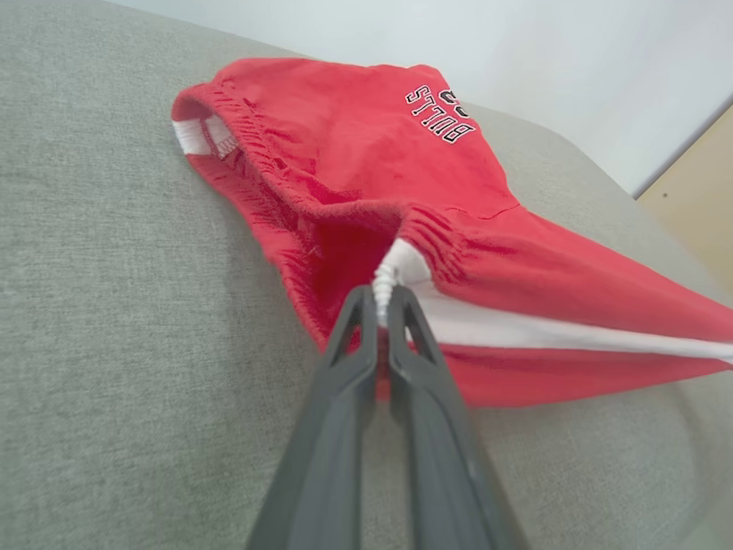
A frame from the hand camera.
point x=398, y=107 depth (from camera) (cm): 32.8
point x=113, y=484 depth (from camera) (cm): 12.6
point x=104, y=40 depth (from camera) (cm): 26.0
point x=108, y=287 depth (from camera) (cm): 15.5
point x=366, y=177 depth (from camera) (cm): 24.1
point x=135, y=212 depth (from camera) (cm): 17.9
